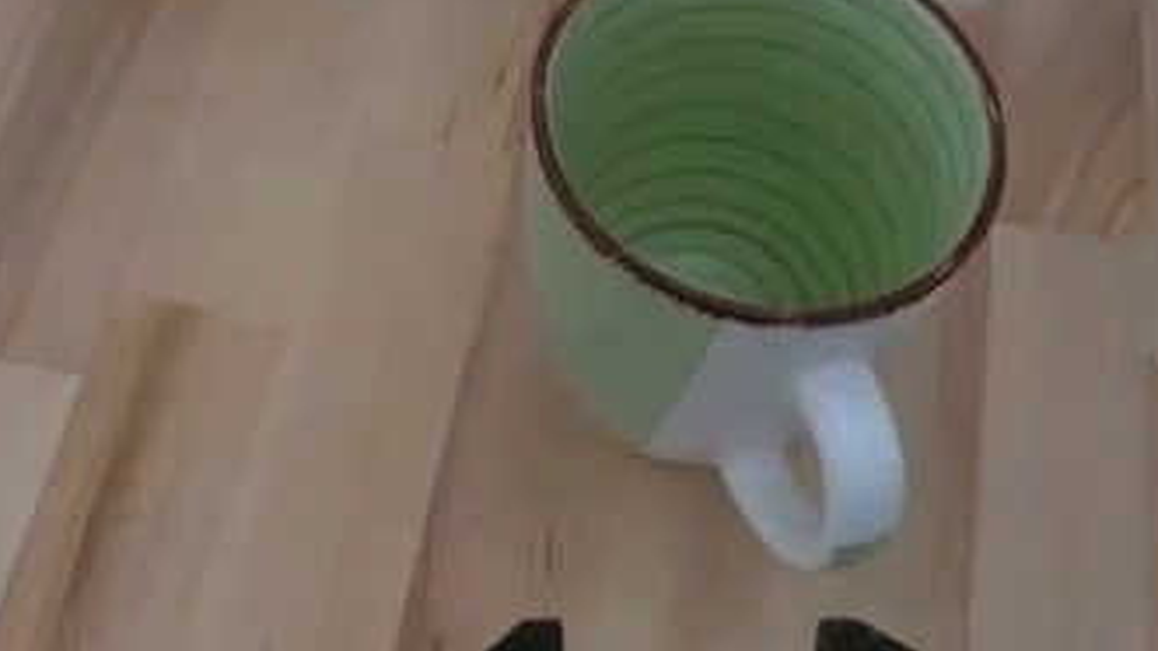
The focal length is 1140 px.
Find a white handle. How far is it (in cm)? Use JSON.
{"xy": [823, 537], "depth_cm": 21.4}
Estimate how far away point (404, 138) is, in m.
0.320
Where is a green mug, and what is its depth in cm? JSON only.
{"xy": [771, 141], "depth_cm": 25.3}
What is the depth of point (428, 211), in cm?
31.3
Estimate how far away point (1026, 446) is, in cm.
30.7
